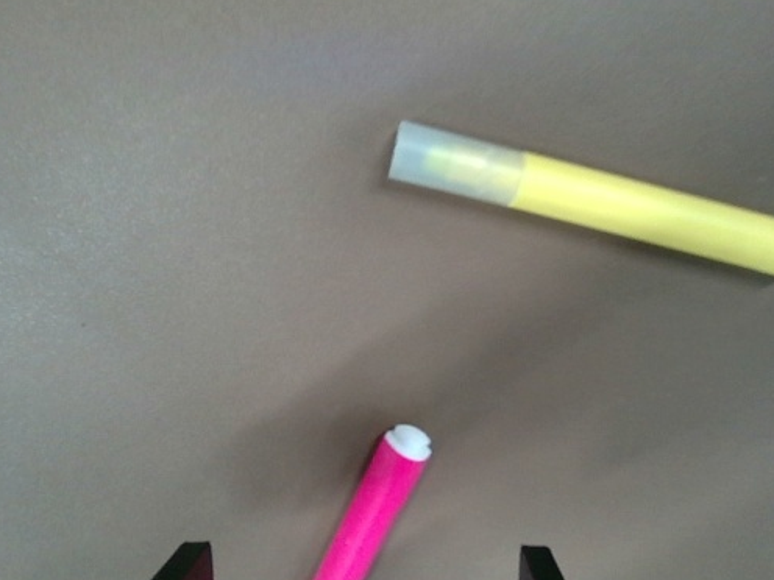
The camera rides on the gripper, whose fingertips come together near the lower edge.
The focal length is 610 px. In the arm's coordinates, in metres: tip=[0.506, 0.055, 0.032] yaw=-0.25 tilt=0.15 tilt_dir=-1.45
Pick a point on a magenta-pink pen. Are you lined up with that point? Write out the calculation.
Magenta-pink pen: pixel (353, 555)
Where the gripper would land: (370, 510)
Gap right in the picture ≈ -0.006 m
Gap up in the picture ≈ -0.017 m
Picture right, in the arm's axes = (cos(yaw), sin(yaw)) = (cos(-0.25), sin(-0.25)) = (0.969, -0.247)
Picture up, in the arm's axes = (-sin(yaw), cos(yaw)) = (0.247, 0.969)
Move = gap right × picture right + gap up × picture up = -0.006 × (0.969, -0.247) + (-0.017) × (0.247, 0.969) = (-0.010, -0.015) m
New position = tip + move = (0.506, 0.055) + (-0.010, -0.015) = (0.496, 0.040) m
Distance to move = √((-0.010)² + (-0.015)²) = 0.018 m
Lined up (within 0.02 m)? 0.018 < 0.02, so yes
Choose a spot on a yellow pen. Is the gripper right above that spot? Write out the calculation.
Yellow pen: pixel (610, 201)
Where the gripper would land: (370, 510)
Gap right in the picture ≈ 0.071 m
Gap up in the picture ≈ 0.094 m
Picture right, in the arm's axes = (cos(yaw), sin(yaw)) = (cos(-0.25), sin(-0.25)) = (0.969, -0.247)
Picture up, in the arm's axes = (-sin(yaw), cos(yaw)) = (0.247, 0.969)
Move = gap right × picture right + gap up × picture up = 0.071 × (0.969, -0.247) + 0.094 × (0.247, 0.969) = (0.092, 0.074) m
New position = tip + move = (0.506, 0.055) + (0.092, 0.074) = (0.598, 0.129) m
Distance to move = √(0.092² + 0.074²) = 0.118 m
Lined up (within 0.02 m)? 0.118 ≥ 0.02, so no
